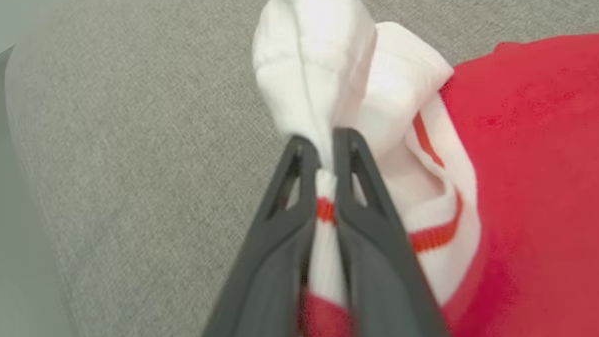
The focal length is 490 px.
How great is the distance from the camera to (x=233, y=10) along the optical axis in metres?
0.314

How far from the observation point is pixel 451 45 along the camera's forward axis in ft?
0.797

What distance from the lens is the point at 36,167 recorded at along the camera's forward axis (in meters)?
0.310

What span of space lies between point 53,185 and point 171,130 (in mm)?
81

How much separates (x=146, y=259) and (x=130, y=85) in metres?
0.121

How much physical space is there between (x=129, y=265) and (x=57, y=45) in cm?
21.1

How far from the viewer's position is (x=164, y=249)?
24.2 centimetres

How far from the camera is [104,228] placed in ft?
0.861

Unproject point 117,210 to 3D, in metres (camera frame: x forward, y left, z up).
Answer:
(0.264, 0.094, -0.021)

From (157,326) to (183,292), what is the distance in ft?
0.057

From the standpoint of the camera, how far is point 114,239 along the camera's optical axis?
0.843 ft

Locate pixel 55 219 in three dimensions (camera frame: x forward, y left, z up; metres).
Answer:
(0.282, 0.135, -0.028)

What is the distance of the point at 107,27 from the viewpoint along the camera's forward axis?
0.355 meters

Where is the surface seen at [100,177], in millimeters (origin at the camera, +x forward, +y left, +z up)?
(280, 110, -5)

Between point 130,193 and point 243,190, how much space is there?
0.225 feet

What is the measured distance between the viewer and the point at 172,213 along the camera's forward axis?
249 millimetres

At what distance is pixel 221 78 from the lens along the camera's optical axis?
11.10 inches
